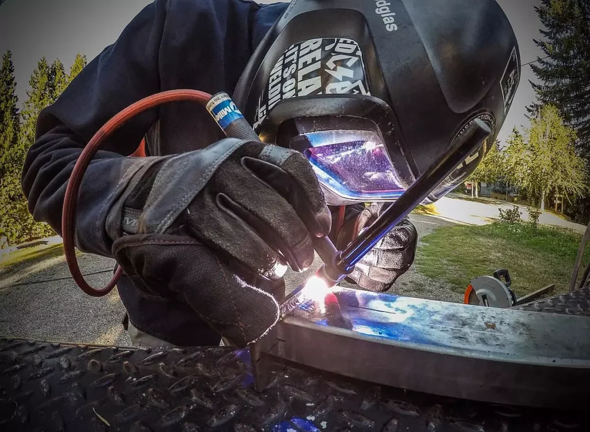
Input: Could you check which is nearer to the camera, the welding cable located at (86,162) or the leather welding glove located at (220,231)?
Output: leather welding glove
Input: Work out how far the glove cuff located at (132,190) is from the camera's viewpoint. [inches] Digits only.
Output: 13.9
